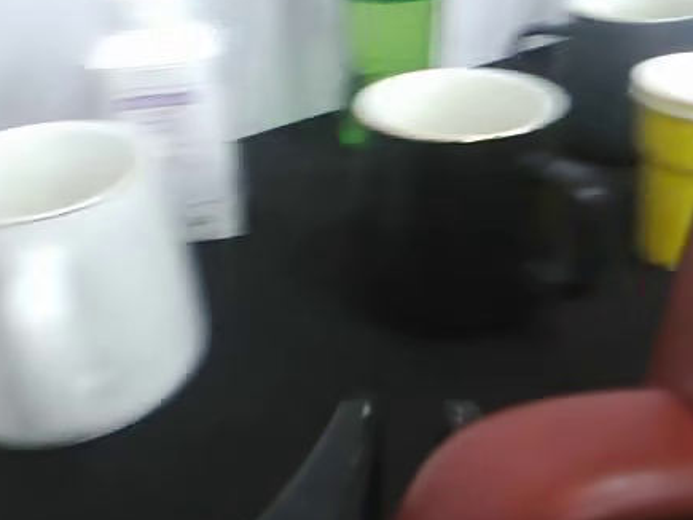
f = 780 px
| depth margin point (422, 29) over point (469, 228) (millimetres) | 156 |
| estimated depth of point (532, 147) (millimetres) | 289 |
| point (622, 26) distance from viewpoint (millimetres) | 420 |
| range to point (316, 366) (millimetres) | 303 |
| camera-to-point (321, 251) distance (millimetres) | 379 |
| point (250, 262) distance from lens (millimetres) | 374 |
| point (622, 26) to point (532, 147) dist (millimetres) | 176 |
